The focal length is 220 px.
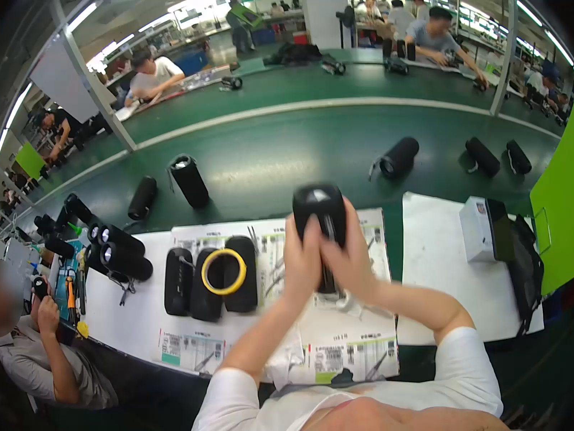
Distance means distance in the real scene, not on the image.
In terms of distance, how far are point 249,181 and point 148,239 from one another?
0.357 m

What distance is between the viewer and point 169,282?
16.76 inches

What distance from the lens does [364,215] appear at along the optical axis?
0.475m

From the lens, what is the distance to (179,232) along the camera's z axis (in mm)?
559

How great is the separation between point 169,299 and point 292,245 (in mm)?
324

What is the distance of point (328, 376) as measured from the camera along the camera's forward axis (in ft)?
1.087

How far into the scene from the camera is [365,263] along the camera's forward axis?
273 millimetres

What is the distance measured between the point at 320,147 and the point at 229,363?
2.015 feet

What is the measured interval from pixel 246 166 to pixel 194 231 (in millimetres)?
262

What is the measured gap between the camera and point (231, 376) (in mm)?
254

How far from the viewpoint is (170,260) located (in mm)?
450

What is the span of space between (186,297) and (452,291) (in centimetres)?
60.2

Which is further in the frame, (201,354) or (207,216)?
(207,216)

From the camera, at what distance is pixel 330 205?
25.9 centimetres

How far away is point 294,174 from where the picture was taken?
62.6cm

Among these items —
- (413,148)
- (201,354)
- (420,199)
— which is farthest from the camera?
(413,148)

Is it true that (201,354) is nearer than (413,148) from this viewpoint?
Yes

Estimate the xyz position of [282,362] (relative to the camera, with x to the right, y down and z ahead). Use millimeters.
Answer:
(-6, 284, 357)

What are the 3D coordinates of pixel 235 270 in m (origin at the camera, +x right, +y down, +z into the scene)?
(-0.108, 0.114, 0.440)

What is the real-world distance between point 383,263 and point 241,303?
31.0 centimetres

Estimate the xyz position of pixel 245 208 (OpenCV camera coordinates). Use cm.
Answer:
(-10.9, -1.8, 58.1)

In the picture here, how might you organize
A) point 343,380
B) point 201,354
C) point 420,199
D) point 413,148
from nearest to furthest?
point 343,380 → point 201,354 → point 420,199 → point 413,148

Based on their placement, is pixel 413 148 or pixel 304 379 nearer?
pixel 304 379
